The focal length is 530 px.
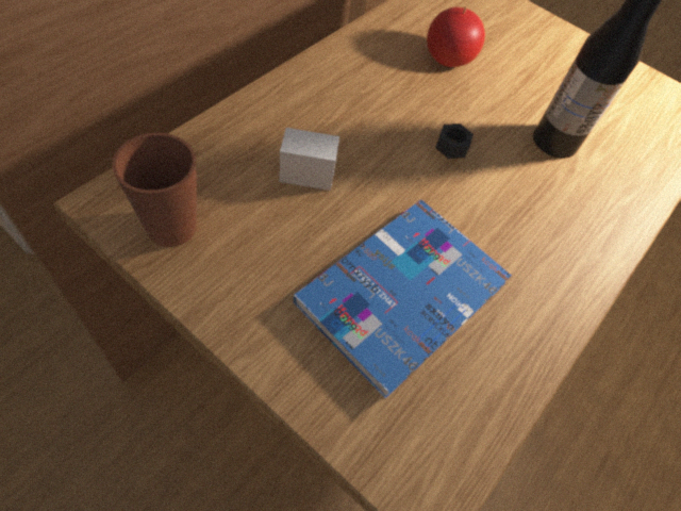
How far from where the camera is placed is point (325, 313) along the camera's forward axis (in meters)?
0.499

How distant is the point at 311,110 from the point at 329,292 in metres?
0.269

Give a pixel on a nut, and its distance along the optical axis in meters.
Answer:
[454,135], 0.661 meters

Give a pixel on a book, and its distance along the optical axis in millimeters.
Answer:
(400, 295), 519 millimeters

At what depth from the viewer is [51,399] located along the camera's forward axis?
1348 mm

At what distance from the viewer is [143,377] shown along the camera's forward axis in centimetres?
140.4

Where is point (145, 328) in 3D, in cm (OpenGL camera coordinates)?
(-47.7, -17.8, -130.3)

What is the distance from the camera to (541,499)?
1351mm

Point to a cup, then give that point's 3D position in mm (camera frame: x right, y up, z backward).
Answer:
[160,171], at (-176, 81, -519)

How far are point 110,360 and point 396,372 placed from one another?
100.2 cm

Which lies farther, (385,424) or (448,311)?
(448,311)

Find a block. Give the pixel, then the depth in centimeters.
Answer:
(308, 159), 56.4 centimeters

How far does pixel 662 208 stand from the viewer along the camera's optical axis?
0.645 m

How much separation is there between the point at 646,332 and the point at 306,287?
4.986ft

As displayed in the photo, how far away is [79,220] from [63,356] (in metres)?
1.030

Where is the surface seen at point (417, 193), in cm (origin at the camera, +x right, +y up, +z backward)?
(8.9, 7.2, -61.4)

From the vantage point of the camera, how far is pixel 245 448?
133.7 centimetres

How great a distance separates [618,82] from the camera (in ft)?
1.887

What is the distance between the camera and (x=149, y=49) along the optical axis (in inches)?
31.21

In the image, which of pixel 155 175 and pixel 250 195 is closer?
pixel 155 175

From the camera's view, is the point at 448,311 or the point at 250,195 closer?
the point at 448,311
